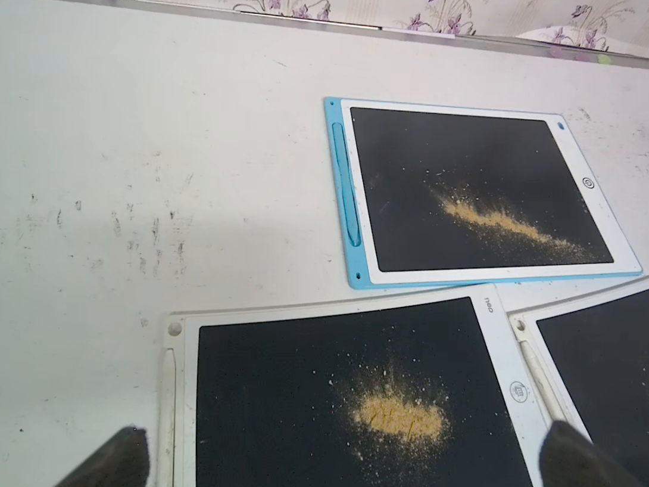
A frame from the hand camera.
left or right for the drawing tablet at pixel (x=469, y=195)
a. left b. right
b.
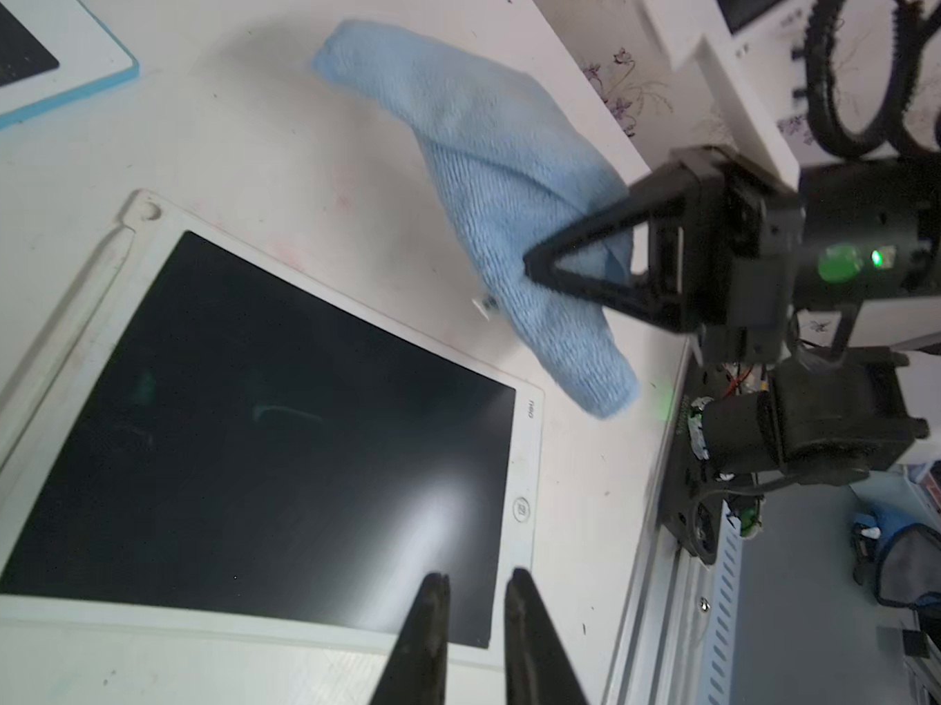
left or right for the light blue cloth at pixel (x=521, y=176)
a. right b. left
a.
